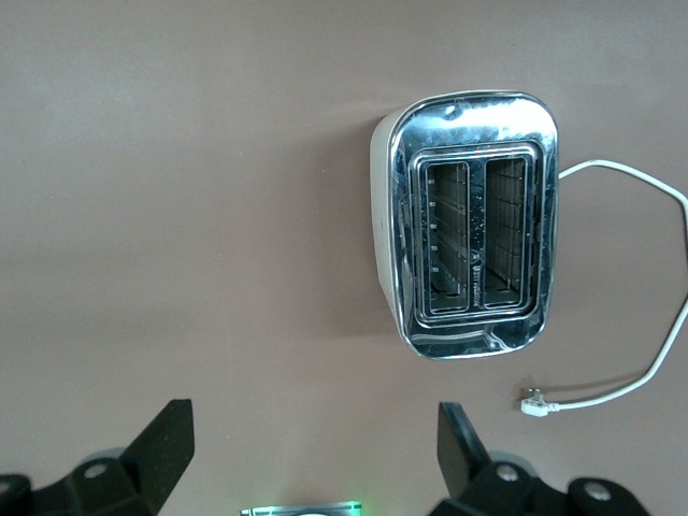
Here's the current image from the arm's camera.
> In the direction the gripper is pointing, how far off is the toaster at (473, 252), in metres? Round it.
0.23 m ahead.
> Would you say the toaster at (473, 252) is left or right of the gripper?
Confirmed: right.
